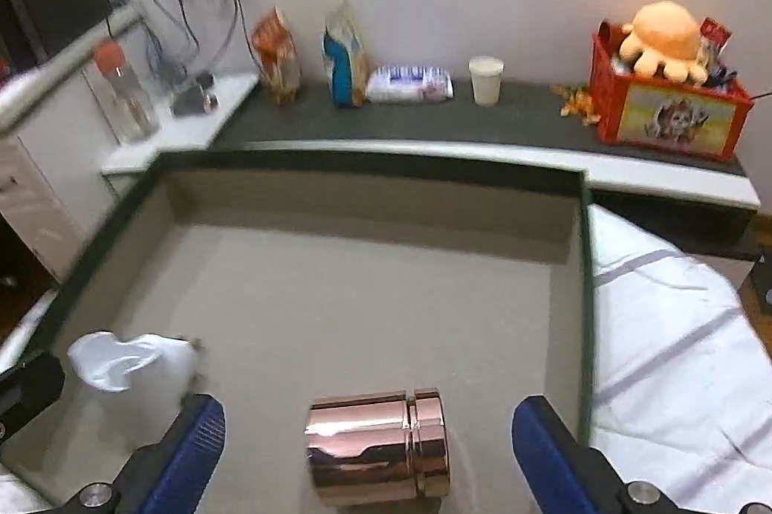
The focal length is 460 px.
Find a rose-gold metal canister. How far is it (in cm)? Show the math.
Pixel: (379, 455)
Edge pixels: (306, 455), (448, 442)
Span in pixels = √((448 − 306)² + (455 − 442)²) = 143 px
Physical span ≈ 5.2 cm
Depth = focal length × physical span / span in pixels = 460 × 5.2 / 143 = 16.7 cm
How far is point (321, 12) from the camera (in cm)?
95.1
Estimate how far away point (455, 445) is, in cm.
20.0
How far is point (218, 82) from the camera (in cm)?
110.9
